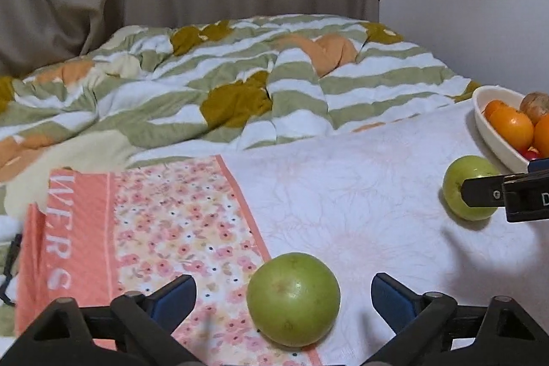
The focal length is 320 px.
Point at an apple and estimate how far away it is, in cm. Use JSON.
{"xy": [294, 293], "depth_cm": 15.5}
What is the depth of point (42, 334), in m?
0.069
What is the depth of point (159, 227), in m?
0.231
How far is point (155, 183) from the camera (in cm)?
27.8
